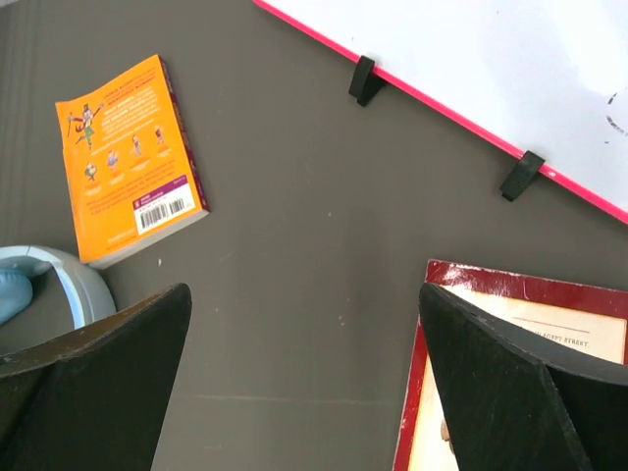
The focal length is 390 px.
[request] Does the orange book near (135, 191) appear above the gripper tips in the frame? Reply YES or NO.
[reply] YES.
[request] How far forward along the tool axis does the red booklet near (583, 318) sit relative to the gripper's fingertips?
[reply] ~3.2 centimetres.
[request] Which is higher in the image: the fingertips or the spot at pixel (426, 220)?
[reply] The spot at pixel (426, 220).
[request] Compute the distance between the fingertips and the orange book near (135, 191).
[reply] ~28.0 centimetres.
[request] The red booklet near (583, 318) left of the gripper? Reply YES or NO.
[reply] NO.
